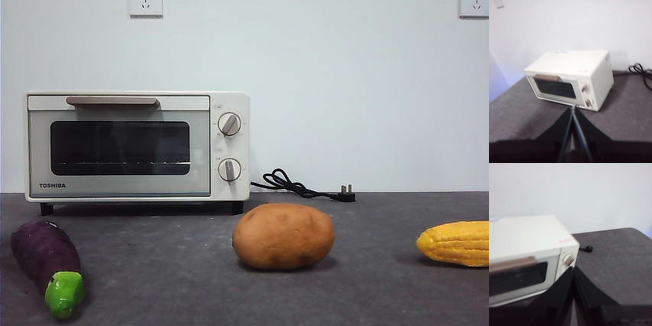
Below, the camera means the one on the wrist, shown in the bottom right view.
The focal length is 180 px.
(1) Are my fingertips within 200 millimeters of the oven at (504, 260)?
Solution: No
